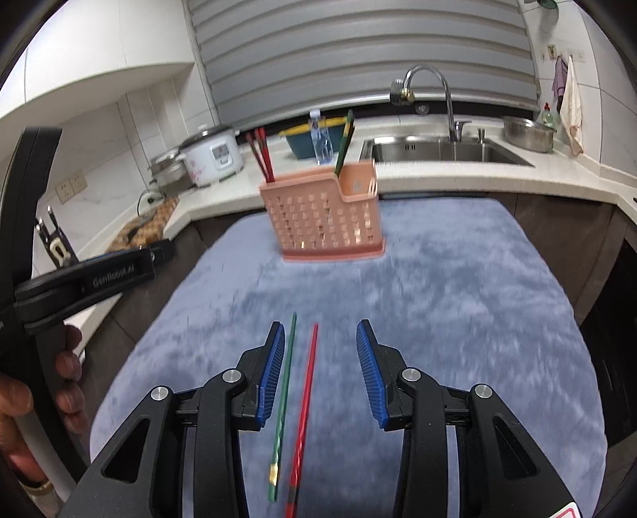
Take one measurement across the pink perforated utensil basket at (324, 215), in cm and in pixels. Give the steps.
Real size ≈ 15.7 cm
Opposite edges: (316, 167), (328, 259)
Size in pixels = sqrt((328 - 316)^2 + (259 - 167)^2) = 93 px
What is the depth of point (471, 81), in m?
0.710
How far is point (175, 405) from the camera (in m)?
0.064
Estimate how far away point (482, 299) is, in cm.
26.2
